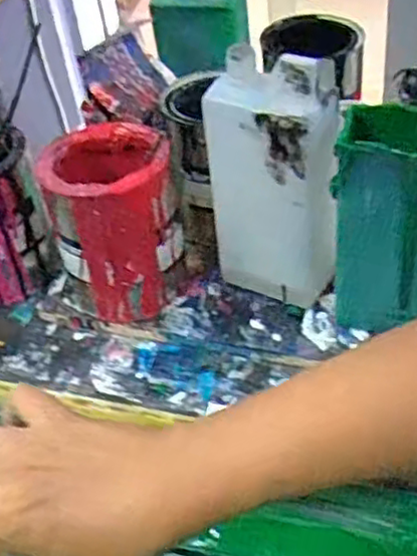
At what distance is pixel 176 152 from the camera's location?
635 mm

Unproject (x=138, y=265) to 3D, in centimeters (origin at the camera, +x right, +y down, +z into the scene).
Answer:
(-5.9, -1.1, 59.8)

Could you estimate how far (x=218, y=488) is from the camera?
35.6 cm

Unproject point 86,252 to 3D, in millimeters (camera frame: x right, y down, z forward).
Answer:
(-99, -22, 583)

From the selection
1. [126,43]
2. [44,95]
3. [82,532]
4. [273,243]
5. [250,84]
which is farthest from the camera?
[44,95]

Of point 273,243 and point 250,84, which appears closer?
point 250,84

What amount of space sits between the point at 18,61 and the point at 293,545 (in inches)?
69.52

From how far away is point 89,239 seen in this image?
57.2cm

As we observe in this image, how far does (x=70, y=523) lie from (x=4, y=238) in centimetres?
34.6

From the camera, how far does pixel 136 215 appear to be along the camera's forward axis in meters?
0.569

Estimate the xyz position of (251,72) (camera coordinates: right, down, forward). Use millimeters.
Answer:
(33, -159, 533)

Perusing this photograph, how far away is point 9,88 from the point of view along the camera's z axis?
6.231 feet

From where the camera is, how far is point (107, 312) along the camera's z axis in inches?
24.83

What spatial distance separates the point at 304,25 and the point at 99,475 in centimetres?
51.9

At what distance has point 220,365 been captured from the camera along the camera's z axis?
1.979 feet

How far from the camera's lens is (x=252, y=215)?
1.911 ft

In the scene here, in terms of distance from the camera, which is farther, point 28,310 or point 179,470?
point 28,310

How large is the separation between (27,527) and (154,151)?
0.305 metres

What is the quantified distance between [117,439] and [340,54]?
1.567 ft

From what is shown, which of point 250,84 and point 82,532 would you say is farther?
point 250,84

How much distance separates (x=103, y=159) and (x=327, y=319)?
24.3cm

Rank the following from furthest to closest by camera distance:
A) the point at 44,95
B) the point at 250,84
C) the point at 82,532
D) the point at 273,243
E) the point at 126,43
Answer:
1. the point at 44,95
2. the point at 126,43
3. the point at 273,243
4. the point at 250,84
5. the point at 82,532

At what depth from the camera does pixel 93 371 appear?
617mm
